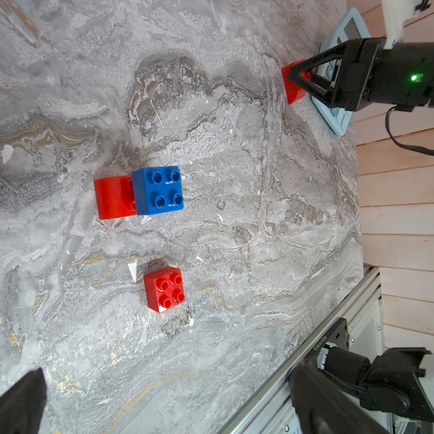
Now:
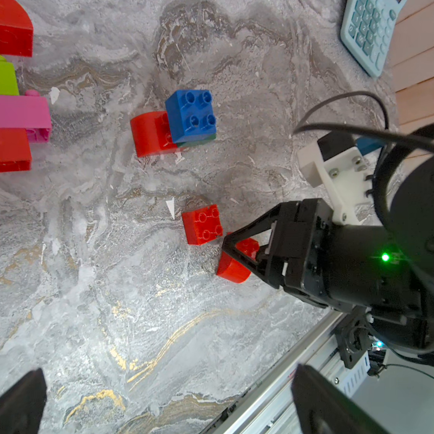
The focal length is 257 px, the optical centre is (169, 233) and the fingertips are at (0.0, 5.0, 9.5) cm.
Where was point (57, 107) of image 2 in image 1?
[10, 167]
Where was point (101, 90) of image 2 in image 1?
[64, 148]
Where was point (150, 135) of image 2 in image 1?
[114, 199]
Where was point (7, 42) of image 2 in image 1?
out of view
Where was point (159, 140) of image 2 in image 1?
[123, 204]
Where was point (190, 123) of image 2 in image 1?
[155, 203]
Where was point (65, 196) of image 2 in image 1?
[12, 266]
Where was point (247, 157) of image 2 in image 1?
[216, 214]
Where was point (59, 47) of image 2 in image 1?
[17, 101]
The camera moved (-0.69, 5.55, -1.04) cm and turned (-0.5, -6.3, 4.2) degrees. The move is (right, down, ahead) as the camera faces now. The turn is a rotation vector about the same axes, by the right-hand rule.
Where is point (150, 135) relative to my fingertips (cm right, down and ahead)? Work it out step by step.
Same point in image 1: (114, 199)
Lens distortion: small
Corrected for the turn = (114, 199) rotated by (0.5, 6.3, -4.2) degrees = (141, 200)
Disparity in y = 200 - 135 = 65 px
Pixels from centre = 200 - 233 = -33 px
Depth = (focal length * move down - pixels from centre * move ahead) / disparity = (257 * 5.55 - (-33) * (-1.04)) / 65 = (1426.35 - 34.32) / 65 = 1392.03 / 65 = 21.4 cm
Right of the camera ≈ -1.6 cm
Down from the camera ≈ -7.7 cm
From the fingertips = (right, down, depth) - fingertips = (-1.6, -7.7, 21.4) - (0.0, 5.0, 9.5) = (-1.6, -12.7, 11.9) cm
Between the fingers? no
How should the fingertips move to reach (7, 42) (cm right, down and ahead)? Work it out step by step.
Same point in image 1: out of view, so can't triangulate
Depth by eye ≈ 17.6 cm
Right of the camera ≈ -11.1 cm
Down from the camera ≈ -12.3 cm
From the fingertips = (right, down, depth) - fingertips = (-11.1, -12.3, 17.6) - (0.0, 5.0, 9.5) = (-11.1, -17.3, 8.1) cm
Between the fingers? no
